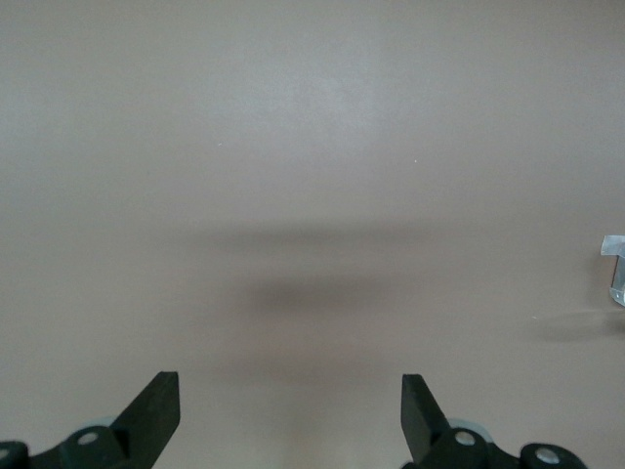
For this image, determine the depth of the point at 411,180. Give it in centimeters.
approx. 53.4 centimeters
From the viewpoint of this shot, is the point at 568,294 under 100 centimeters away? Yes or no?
yes
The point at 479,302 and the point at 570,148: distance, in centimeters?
approx. 25.2 centimeters
